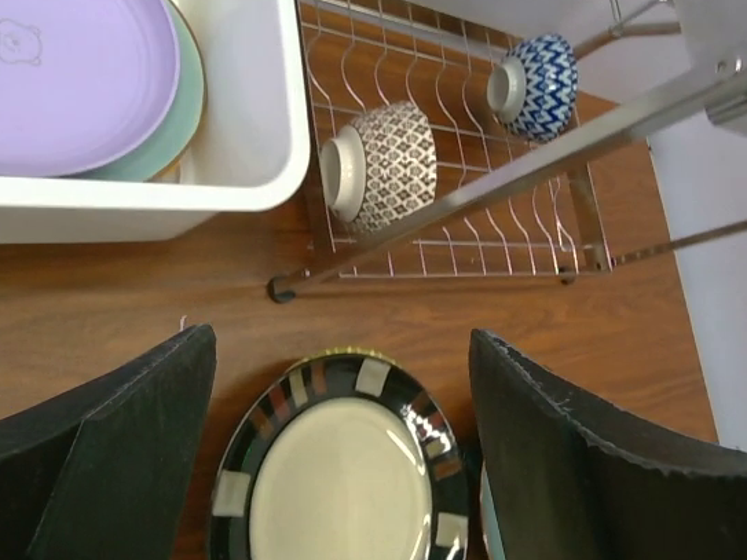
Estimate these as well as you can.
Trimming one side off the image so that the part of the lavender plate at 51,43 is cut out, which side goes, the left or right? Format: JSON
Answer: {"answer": "left"}
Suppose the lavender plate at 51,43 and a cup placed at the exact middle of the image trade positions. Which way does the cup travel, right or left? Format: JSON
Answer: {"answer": "left"}
